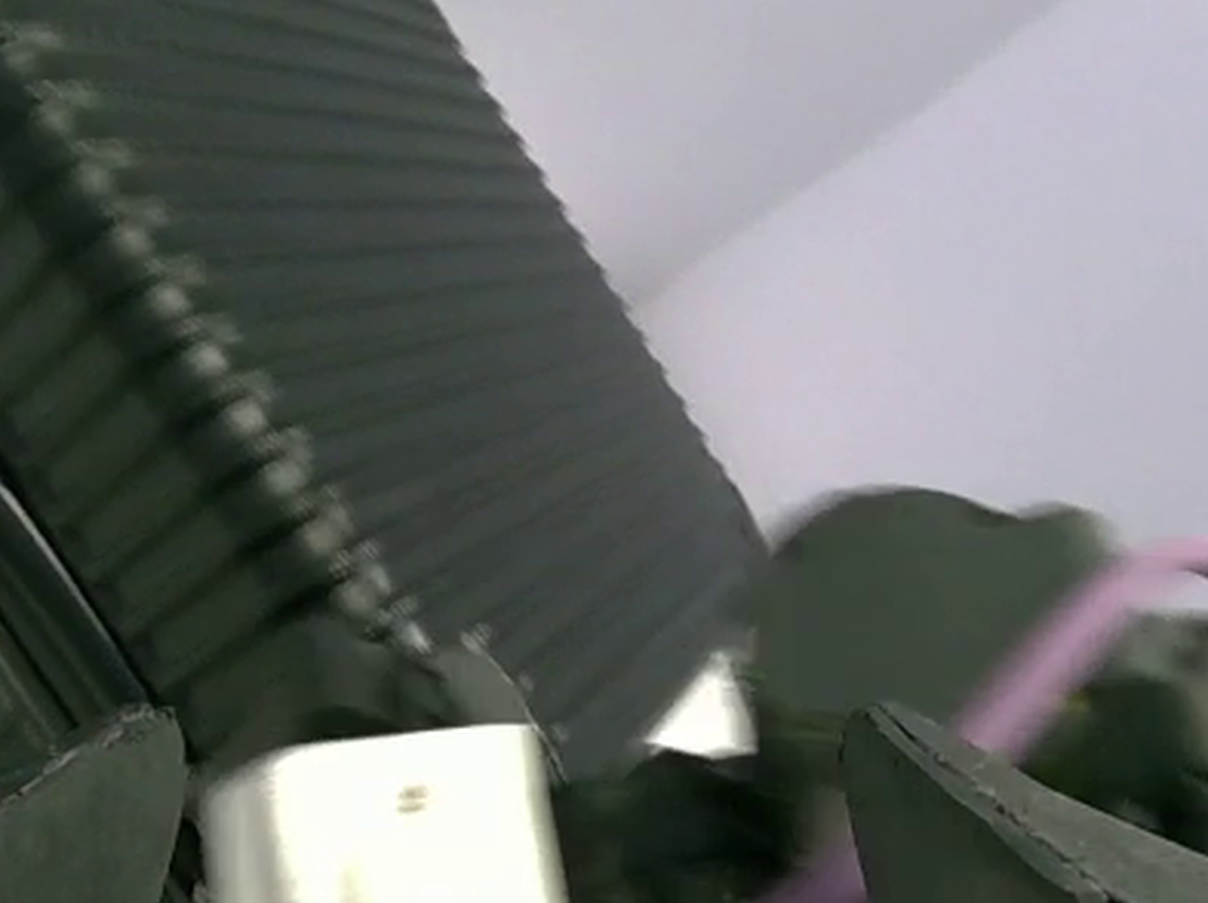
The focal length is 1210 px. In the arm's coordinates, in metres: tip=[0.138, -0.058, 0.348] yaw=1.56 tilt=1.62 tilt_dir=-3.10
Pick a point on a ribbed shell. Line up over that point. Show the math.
Ribbed shell: at (182, 308)
Spot straight below the gripper: (276, 831)
Gap right in the picture ≈ -0.010 m
Gap up in the picture ≈ 0.191 m
Picture right, in the arm's axes = (cos(yaw), sin(yaw)) = (cos(1.56), sin(1.56)) = (0.011, 1.000)
Picture up, in the arm's axes = (-sin(yaw), cos(yaw)) = (-1.000, 0.011)
Move = gap right * picture right + gap up * picture up = -0.010 * (0.011, 1.000) + 0.191 * (-1.000, 0.011) = (-0.191, -0.008) m
Goal = tip + move = (0.138, -0.058) + (-0.191, -0.008) = (-0.053, -0.066) m
Length of the move = sqrt((-0.191)^2 + (-0.008)^2) = 0.191 m
Lined up to begin with (within 0.02 m)? 0.191 >= 0.02, so no
